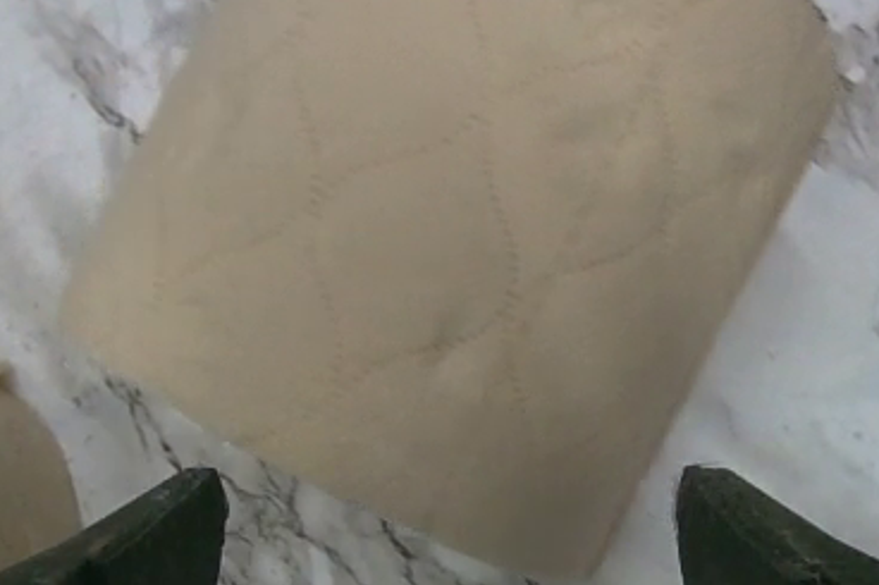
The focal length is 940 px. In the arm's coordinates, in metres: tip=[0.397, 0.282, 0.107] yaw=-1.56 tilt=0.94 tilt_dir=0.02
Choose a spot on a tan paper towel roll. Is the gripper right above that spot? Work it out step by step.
Tan paper towel roll: at (469, 163)
Going straight down, the gripper lands at: (448, 485)
Offset right in the picture ~ 0.004 m
Offset up in the picture ~ 0.048 m
Picture right, in the arm's axes = (cos(yaw), sin(yaw)) = (cos(-1.56), sin(-1.56)) = (0.011, -1.000)
Picture up, in the arm's axes = (-sin(yaw), cos(yaw)) = (1.000, 0.011)
Move = offset right * picture right + offset up * picture up = 0.004 * (0.011, -1.000) + 0.048 * (1.000, 0.011) = (0.048, -0.003) m
Goal = tip + move = (0.397, 0.282) + (0.048, -0.003) = (0.445, 0.279) m
Distance to move = sqrt(0.048**2 + (-0.003)**2) = 0.048 m
Lined up (within 0.02 m)? 0.048 >= 0.02, so no
